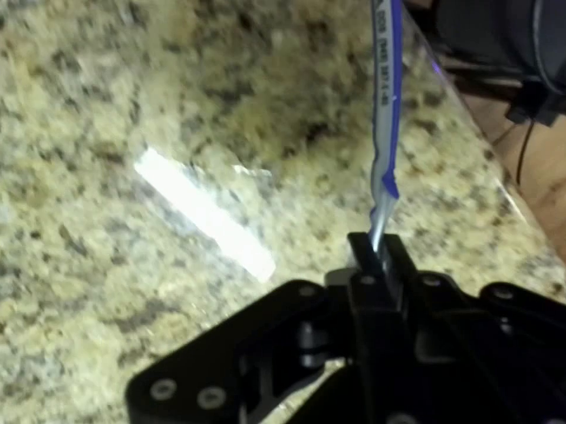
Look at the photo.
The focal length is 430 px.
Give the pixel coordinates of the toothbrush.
385,100
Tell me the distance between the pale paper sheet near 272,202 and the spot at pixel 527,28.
no pale paper sheet in view
